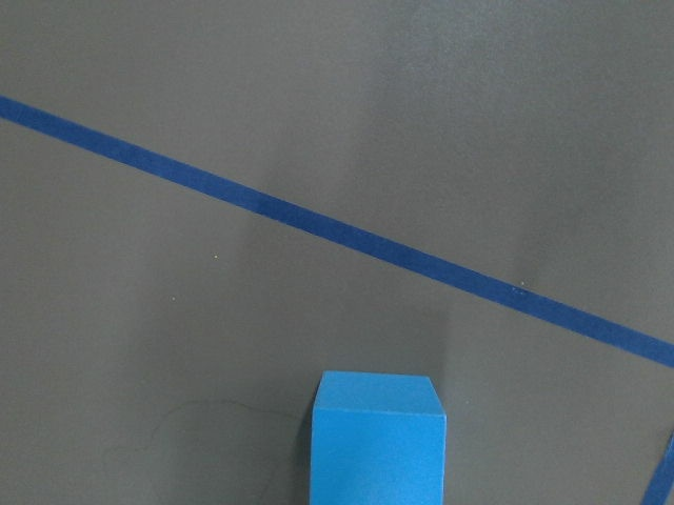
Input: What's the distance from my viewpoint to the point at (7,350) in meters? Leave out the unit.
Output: 0.24
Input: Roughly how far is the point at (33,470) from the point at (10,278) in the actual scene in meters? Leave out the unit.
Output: 0.10
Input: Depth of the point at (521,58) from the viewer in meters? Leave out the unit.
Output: 0.22
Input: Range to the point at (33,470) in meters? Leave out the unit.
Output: 0.24
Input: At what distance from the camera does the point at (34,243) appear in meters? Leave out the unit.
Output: 0.24
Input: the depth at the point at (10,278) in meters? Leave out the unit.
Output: 0.24
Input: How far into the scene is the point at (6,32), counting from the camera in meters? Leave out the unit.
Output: 0.23
